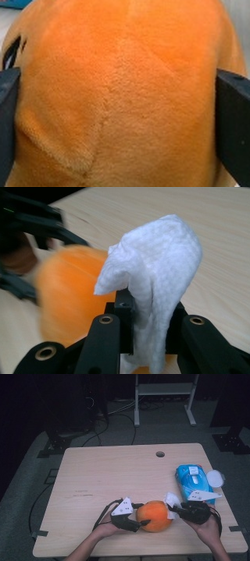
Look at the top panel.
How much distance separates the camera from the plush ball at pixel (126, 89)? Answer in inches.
2.8
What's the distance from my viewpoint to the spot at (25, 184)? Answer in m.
0.080
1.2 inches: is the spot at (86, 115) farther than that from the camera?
Yes
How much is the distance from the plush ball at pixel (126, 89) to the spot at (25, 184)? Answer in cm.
3.7
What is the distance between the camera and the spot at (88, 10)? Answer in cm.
7.9
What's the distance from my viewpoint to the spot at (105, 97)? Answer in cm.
7.1
